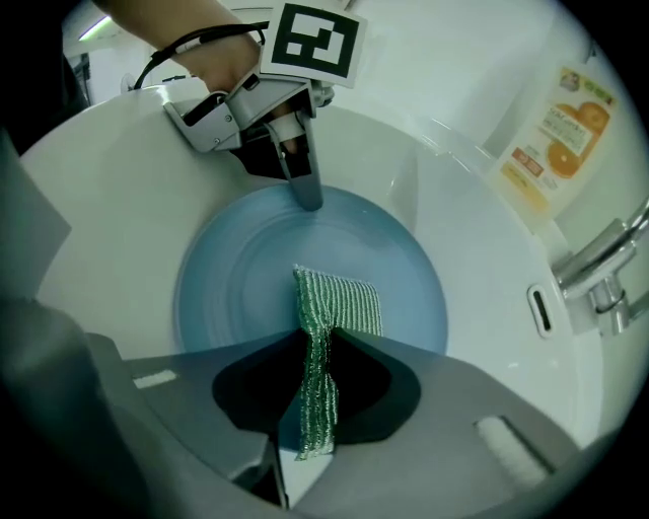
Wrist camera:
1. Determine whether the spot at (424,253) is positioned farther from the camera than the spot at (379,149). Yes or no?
no
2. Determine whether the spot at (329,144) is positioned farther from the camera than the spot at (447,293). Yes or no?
yes
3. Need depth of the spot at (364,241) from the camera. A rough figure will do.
Close to 7 inches.
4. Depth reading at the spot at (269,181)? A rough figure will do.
Estimated at 7 inches.
